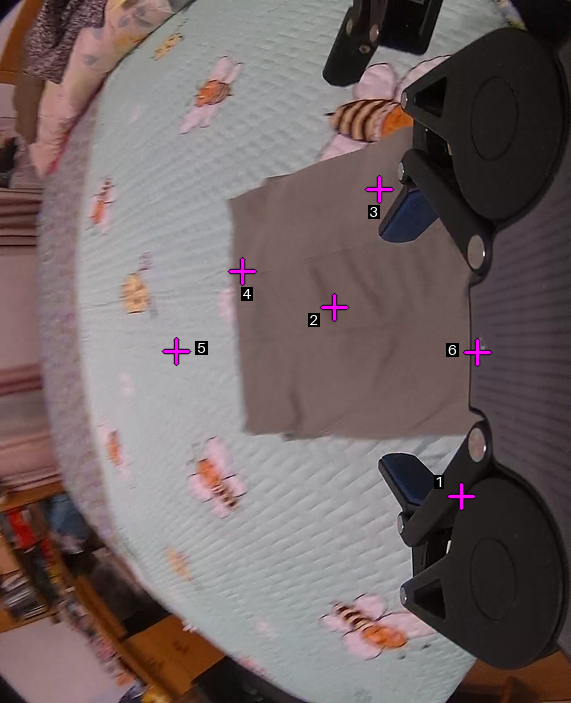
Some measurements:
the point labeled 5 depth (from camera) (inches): 18
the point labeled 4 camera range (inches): 13
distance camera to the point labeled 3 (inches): 10
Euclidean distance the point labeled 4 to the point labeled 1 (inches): 12
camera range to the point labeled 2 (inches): 11
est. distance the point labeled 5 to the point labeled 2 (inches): 11
